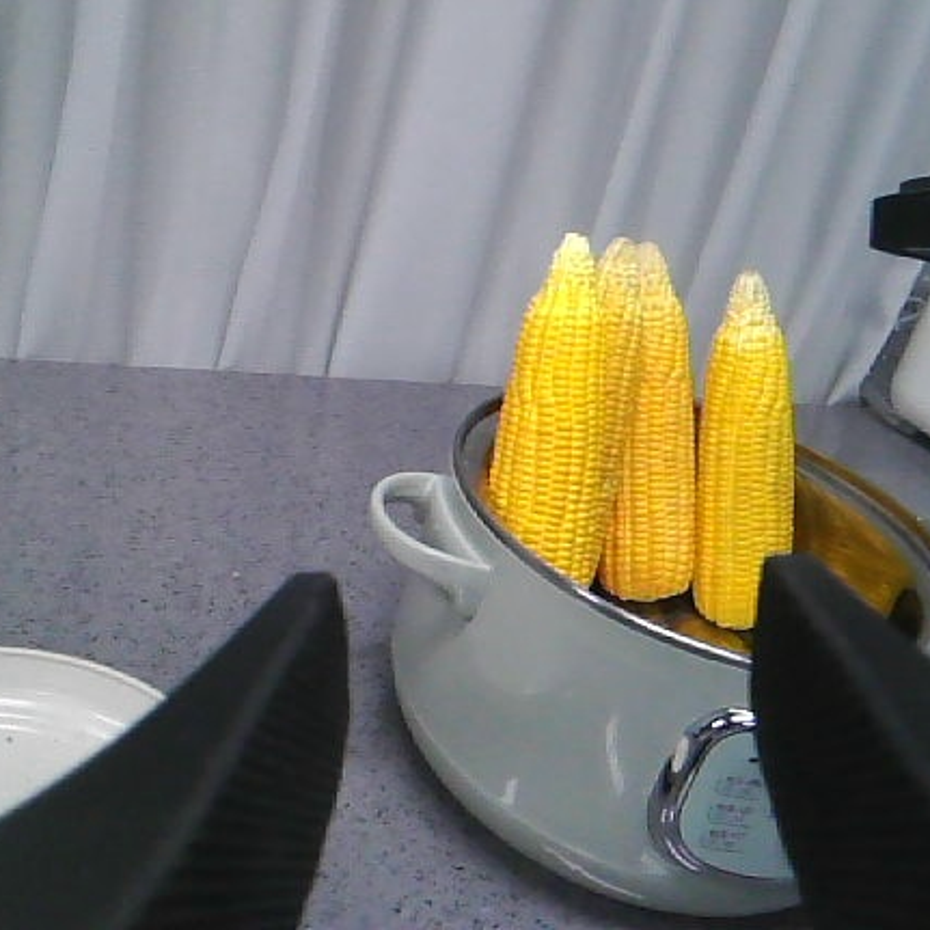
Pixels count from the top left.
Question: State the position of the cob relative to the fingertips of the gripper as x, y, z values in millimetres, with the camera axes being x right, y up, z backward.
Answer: (103, 18, -414)

